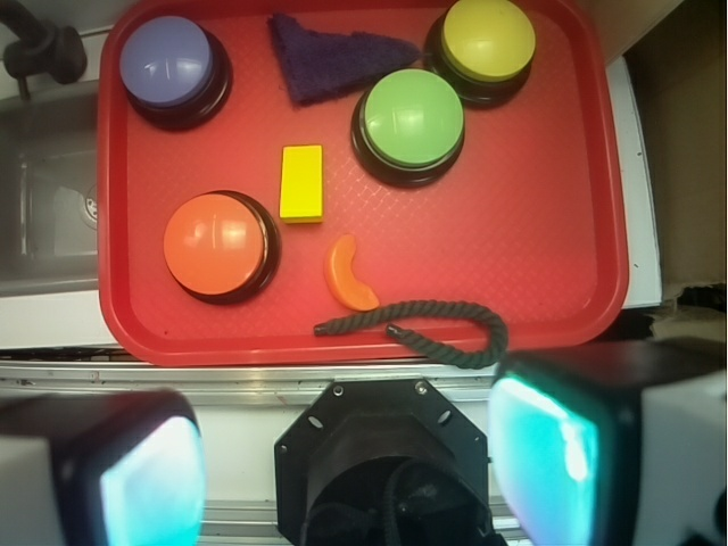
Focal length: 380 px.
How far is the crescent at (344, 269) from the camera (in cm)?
29.4
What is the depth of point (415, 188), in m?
0.300
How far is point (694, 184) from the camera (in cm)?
27.5
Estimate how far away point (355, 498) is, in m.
0.200
